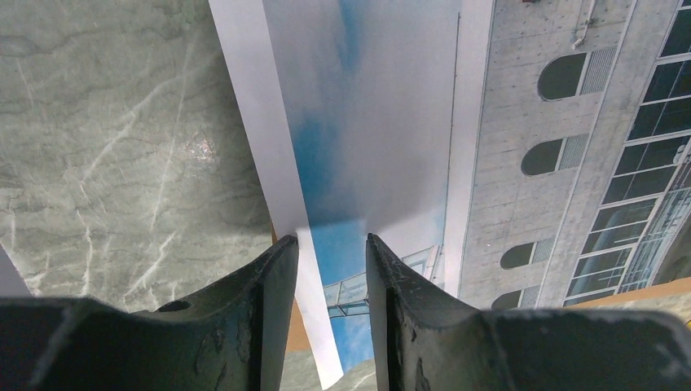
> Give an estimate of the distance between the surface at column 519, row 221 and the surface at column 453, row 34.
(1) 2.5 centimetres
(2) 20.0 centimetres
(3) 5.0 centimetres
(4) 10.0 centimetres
4
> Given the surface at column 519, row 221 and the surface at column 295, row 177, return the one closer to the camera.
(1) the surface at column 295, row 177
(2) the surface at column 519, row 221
1
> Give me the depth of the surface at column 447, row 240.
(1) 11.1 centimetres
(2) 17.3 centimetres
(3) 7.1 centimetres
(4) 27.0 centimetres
2
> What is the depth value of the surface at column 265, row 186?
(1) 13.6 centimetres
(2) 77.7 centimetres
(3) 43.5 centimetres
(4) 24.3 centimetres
1
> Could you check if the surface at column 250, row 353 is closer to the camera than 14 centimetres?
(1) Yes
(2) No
1
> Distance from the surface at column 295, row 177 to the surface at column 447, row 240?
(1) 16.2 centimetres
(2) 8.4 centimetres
2
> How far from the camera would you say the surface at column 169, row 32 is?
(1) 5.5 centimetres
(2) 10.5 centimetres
2
